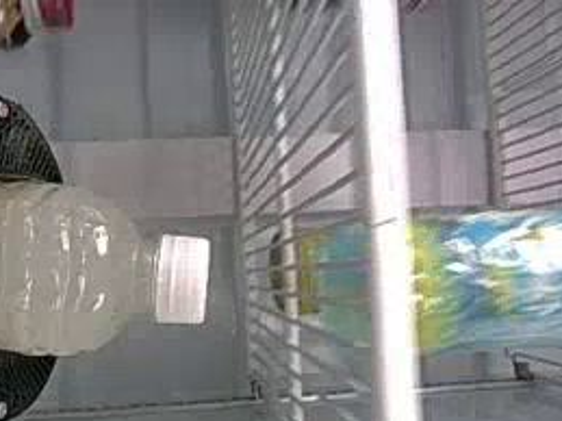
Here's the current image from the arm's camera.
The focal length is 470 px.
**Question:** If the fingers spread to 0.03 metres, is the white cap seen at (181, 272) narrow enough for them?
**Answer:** Yep.

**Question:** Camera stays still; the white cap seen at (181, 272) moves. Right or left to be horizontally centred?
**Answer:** Right.

